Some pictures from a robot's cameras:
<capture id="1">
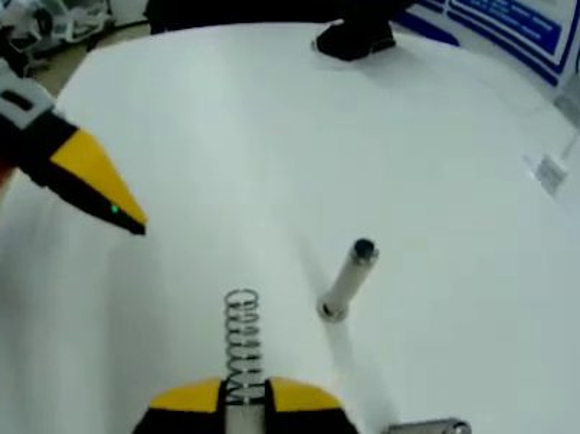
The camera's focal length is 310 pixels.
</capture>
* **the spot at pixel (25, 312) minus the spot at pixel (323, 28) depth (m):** -0.419
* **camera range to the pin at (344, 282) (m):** 0.128
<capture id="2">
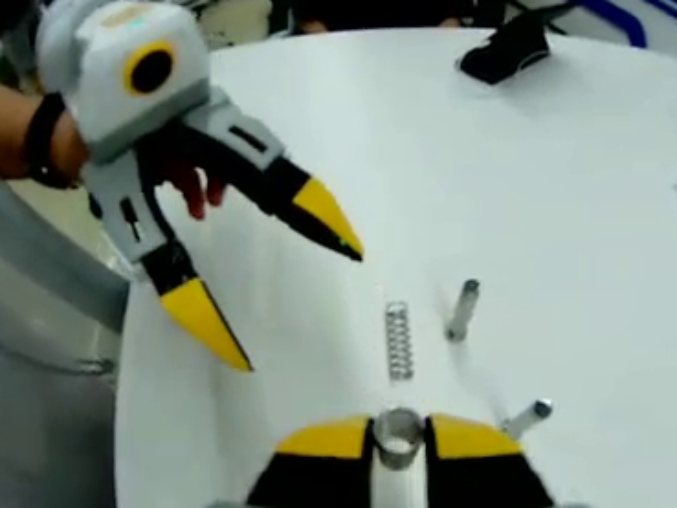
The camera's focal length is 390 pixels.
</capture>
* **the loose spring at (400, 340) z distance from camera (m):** 0.252
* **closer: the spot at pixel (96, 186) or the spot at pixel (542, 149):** spot at pixel (96, 186)
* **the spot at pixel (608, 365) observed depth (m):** 0.220
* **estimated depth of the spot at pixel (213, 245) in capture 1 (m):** 0.178
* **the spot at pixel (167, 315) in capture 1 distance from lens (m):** 0.146
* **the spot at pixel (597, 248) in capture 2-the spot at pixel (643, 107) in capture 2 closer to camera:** spot at pixel (597, 248) in capture 2
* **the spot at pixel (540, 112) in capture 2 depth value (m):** 0.423
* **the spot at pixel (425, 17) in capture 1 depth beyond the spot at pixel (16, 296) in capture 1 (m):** 2.076
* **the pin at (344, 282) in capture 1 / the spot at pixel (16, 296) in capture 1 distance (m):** 0.202
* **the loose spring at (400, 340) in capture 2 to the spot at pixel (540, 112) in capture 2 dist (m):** 0.364
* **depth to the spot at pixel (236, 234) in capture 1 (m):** 0.185
